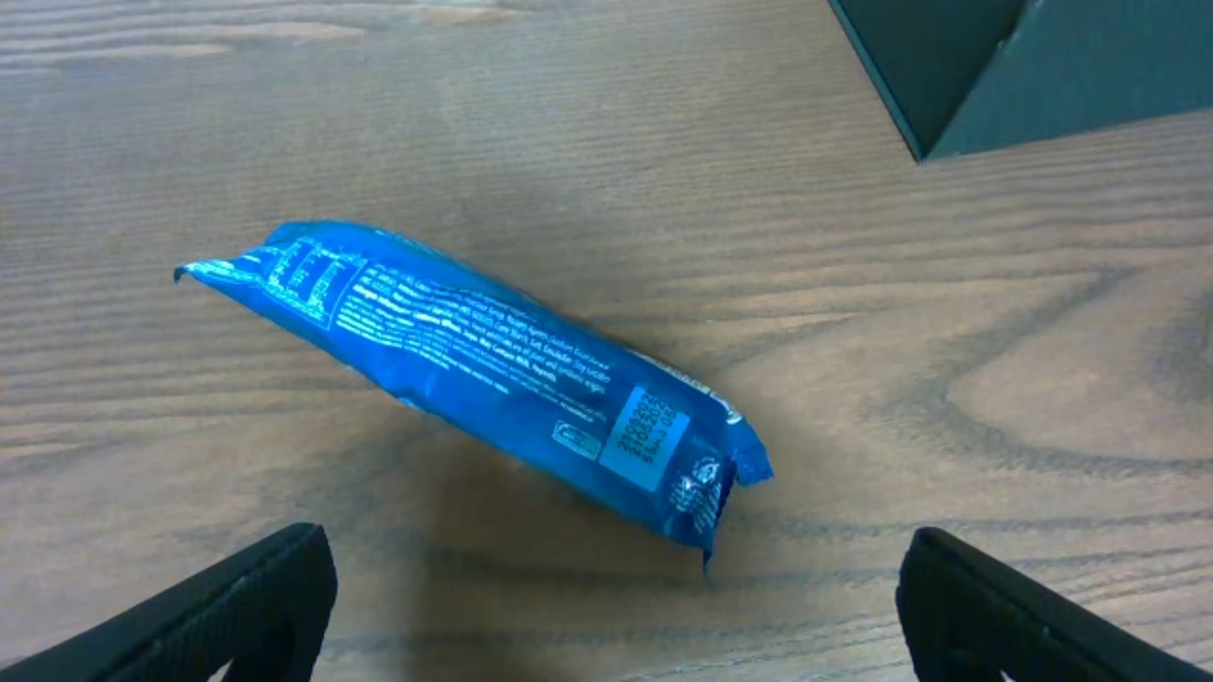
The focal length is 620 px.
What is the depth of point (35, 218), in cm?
23.8
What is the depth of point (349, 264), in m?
0.184
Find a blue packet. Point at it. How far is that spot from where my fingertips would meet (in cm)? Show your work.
Where the fingertips would meet: at (605, 560), depth: about 9.5 cm
Blue packet: at (596, 413), depth: about 16.5 cm
Forward = object depth - fingertip depth = 16.5 - 9.5 = 7.0 cm
Right of the fingertips: about -0.3 cm
Down from the fingertips: about -1.5 cm
Distance = sqrt(forward^2 + right^2 + down^2) = sqrt(7.0^2 + (-0.3)^2 + (-1.5)^2) = 7.2 cm
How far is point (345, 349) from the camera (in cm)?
18.3
